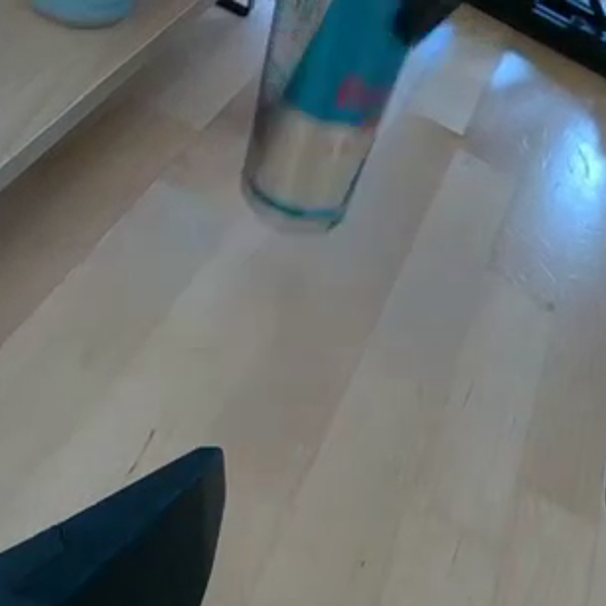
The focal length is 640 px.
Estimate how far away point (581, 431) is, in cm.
34.2
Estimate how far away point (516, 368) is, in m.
0.350
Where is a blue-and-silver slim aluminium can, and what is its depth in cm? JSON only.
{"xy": [338, 48], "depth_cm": 22.7}
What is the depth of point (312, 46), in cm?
23.0
